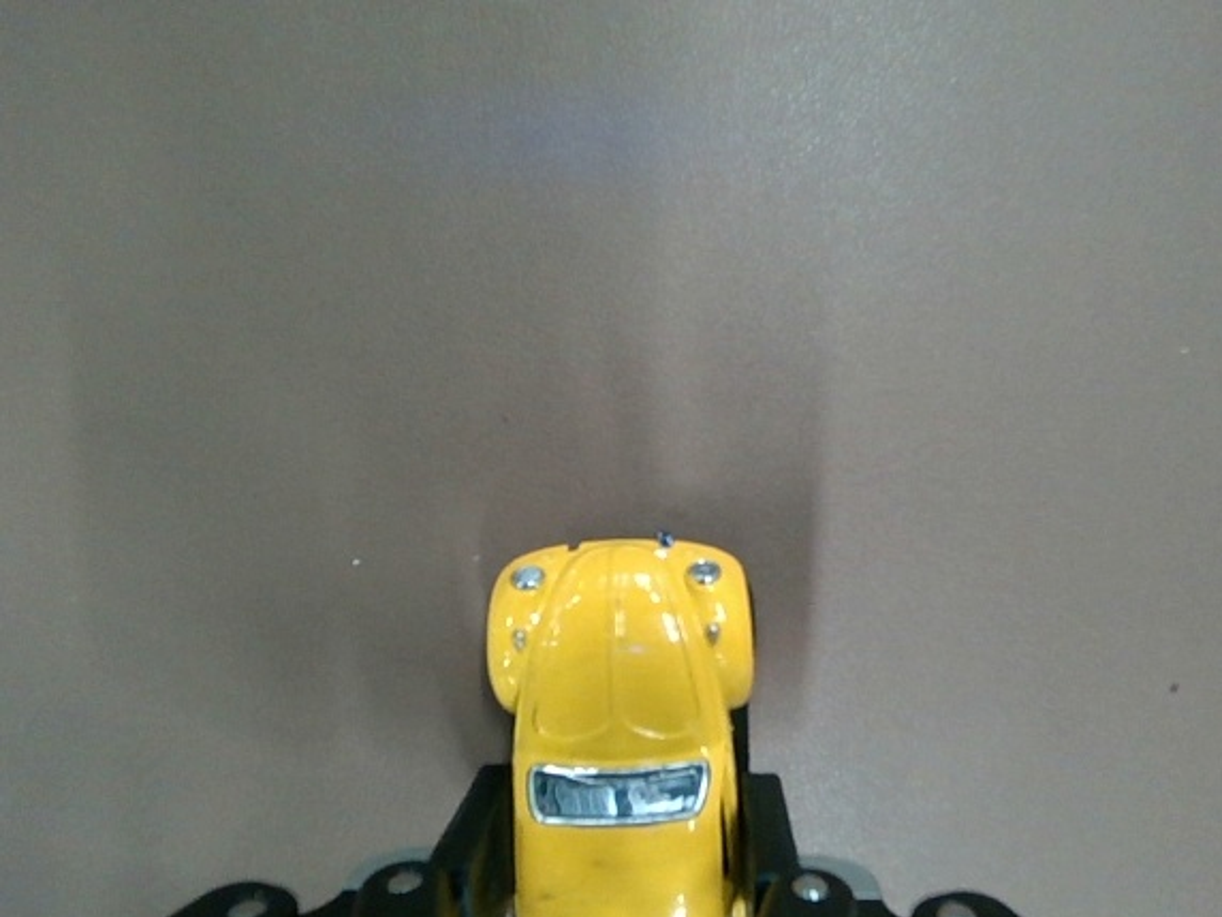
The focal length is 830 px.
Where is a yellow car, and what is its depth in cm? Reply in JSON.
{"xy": [620, 640], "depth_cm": 13.4}
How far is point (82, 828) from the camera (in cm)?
16.2
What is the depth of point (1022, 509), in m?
0.166
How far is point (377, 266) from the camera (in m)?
0.152
